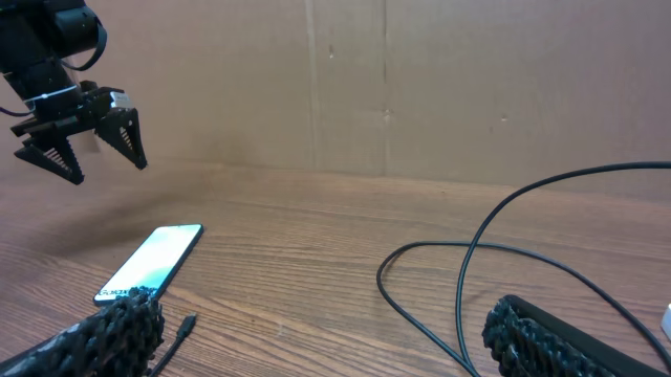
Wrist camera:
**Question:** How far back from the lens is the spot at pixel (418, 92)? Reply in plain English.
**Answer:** Roughly 57.3 cm.

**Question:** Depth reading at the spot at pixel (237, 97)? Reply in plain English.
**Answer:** Estimated at 71.2 cm.

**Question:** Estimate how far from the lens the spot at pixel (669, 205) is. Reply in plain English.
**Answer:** That's 47.6 cm.

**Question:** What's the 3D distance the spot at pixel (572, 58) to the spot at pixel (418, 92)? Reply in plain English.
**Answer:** ~21.9 cm

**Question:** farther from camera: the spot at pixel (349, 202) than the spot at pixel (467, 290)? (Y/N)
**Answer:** Y

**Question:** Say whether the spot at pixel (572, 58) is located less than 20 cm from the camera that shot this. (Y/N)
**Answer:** N

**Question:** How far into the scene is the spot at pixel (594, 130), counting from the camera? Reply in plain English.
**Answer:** 50.0 cm from the camera.

